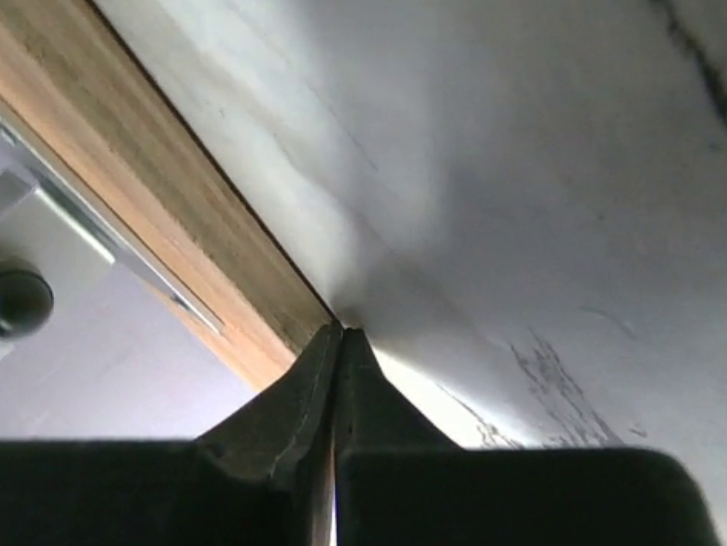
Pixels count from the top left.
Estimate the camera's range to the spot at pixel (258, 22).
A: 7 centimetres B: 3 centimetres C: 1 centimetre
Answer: A
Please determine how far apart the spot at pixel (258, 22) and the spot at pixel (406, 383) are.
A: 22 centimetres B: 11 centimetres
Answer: B
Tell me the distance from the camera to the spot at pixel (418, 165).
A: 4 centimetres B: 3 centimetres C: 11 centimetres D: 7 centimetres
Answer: D
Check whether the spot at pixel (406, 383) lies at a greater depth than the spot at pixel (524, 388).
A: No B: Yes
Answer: B
